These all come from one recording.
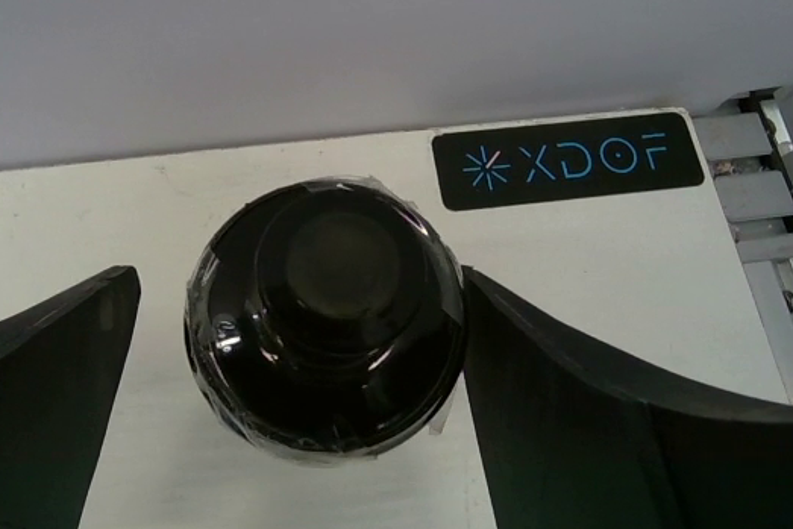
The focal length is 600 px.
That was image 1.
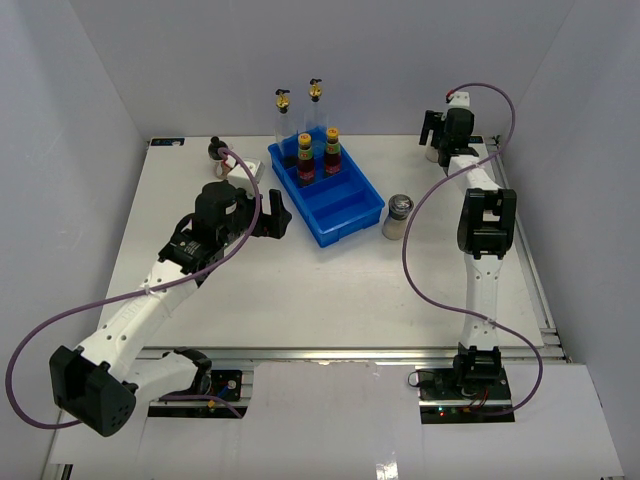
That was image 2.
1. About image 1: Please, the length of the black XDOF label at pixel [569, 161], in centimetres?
11.3 cm.
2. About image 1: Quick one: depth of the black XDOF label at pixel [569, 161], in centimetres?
24.9 cm.
